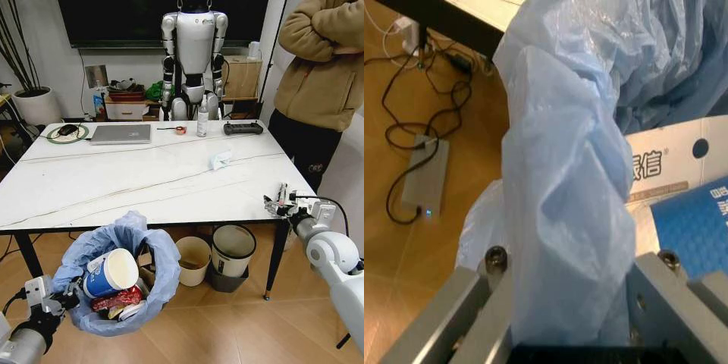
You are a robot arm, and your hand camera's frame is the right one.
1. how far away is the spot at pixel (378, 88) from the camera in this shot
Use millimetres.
The camera is 1089 millimetres from the spot at pixel (378, 88).
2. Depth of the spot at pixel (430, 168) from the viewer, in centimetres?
Looks like 100.0 centimetres.
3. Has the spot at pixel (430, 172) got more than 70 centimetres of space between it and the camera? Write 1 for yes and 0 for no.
1
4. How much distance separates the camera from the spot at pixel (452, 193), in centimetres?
About 102.5 centimetres from the camera.
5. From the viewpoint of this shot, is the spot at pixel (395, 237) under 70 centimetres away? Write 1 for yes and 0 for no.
0
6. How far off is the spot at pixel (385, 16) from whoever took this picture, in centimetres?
Its depth is about 126.7 centimetres.
